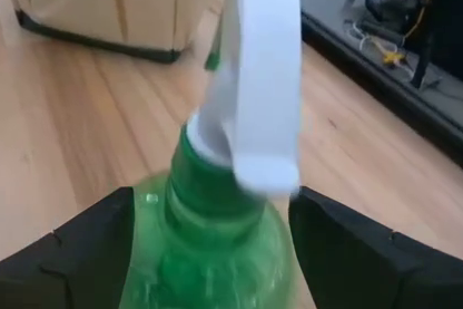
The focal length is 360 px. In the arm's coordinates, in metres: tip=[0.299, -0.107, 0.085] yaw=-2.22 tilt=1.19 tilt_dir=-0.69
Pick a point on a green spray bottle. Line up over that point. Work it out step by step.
Green spray bottle: at (209, 289)
Going straight down, the gripper lands at: (215, 200)
Offset right in the picture ≈ 0.002 m
Offset up in the picture ≈ -0.013 m
Picture right, in the arm's axes = (cos(yaw), sin(yaw)) = (cos(-2.22), sin(-2.22)) = (-0.605, -0.797)
Picture up, in the arm's axes = (-sin(yaw), cos(yaw)) = (0.797, -0.605)
Move = offset right · picture right + offset up · picture up = 0.002 · (-0.605, -0.797) + (-0.013) · (0.797, -0.605) = (-0.012, 0.006) m
Target = tip + move = (0.299, -0.107) + (-0.012, 0.006) = (0.287, -0.101) m
Length of the move = √((-0.012)² + 0.006²) = 0.013 m
Lined up already (within 0.02 m)? 0.013 < 0.02, so yes
